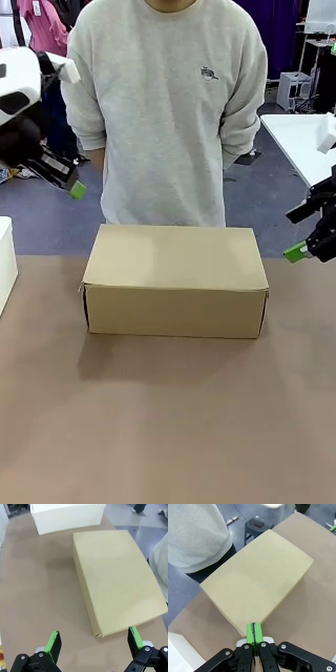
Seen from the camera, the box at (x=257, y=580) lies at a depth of 0.4 metres.
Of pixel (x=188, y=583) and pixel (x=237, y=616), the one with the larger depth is pixel (x=188, y=583).
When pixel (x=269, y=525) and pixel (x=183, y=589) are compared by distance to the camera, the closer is pixel (x=269, y=525).
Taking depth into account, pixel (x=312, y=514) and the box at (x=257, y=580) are 2.4 metres apart.
